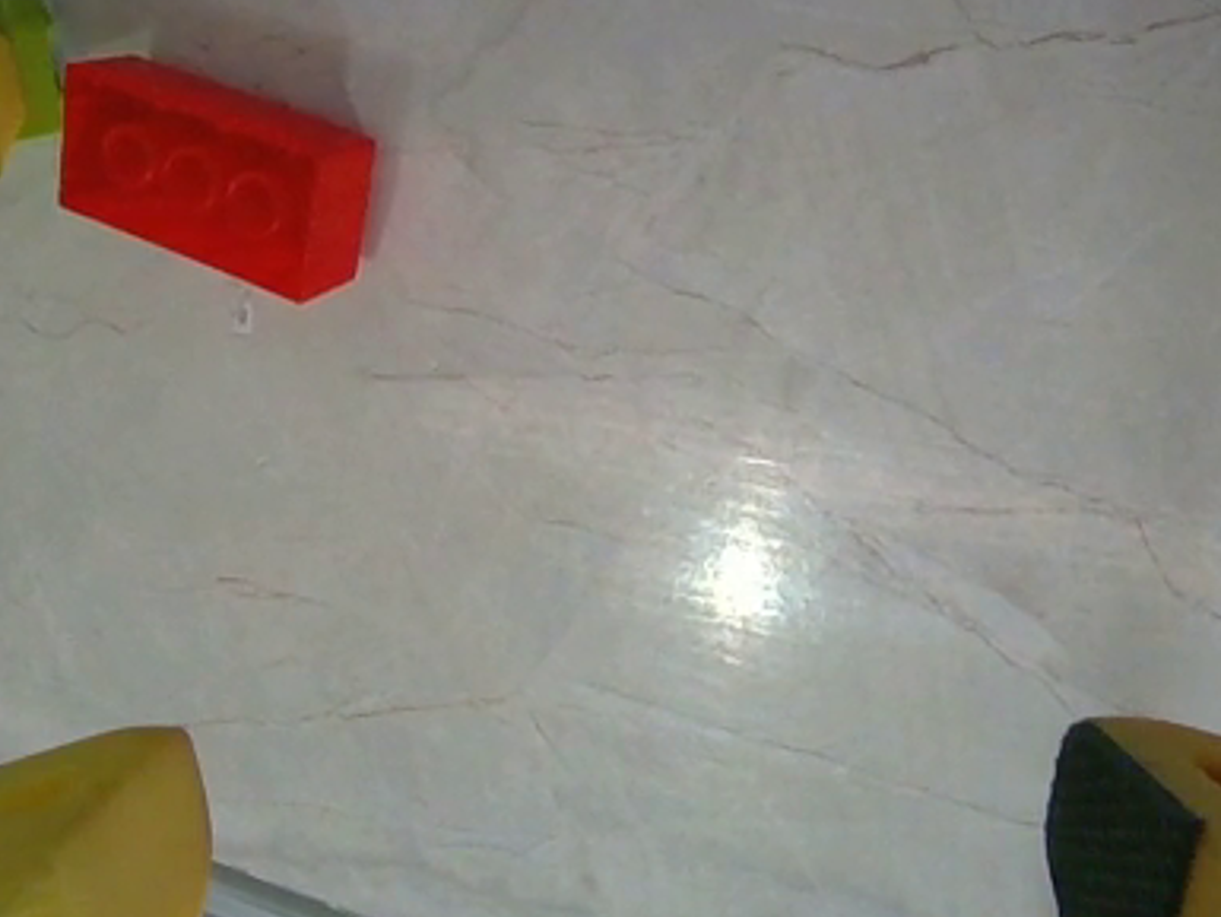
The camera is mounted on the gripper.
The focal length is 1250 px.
**Question:** Should the operator aim the camera further right or left to push the red lego at (239, 182) out of the frame sooner?
**Answer:** right

**Question:** Suppose the picture is shown in a mirror. Does the red lego at (239, 182) then appear on the left?
**Answer:** no

